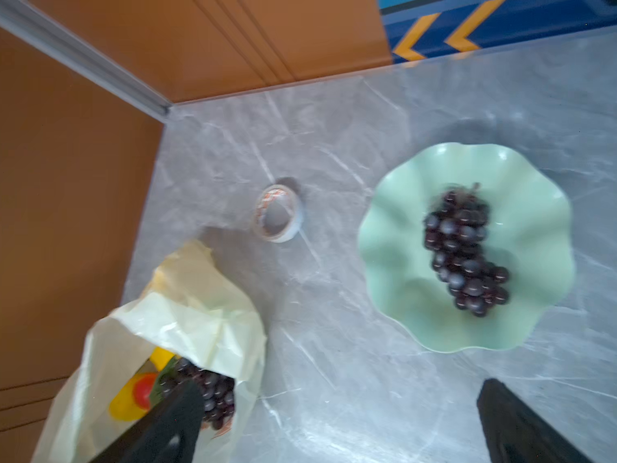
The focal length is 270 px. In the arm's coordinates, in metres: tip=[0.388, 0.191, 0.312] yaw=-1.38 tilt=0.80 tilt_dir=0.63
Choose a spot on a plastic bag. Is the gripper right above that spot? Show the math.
Plastic bag: at (191, 314)
Spot straight below the gripper: (426, 333)
Gap right in the image ≈ -0.234 m
Gap up in the image ≈ 0.023 m
Image right, in the arm's axes = (cos(yaw), sin(yaw)) = (cos(-1.38), sin(-1.38)) = (0.190, -0.982)
Image up, in the arm's axes = (-sin(yaw), cos(yaw)) = (0.982, 0.190)
Move = gap right × image right + gap up × image up = -0.234 × (0.190, -0.982) + 0.023 × (0.982, 0.190) = (-0.022, 0.234) m
Goal = tip + move = (0.388, 0.191) + (-0.022, 0.234) = (0.366, 0.425) m
Length of the move = √((-0.022)² + 0.234²) = 0.235 m
Lined up (within 0.02 m)? 0.235 ≥ 0.02, so no
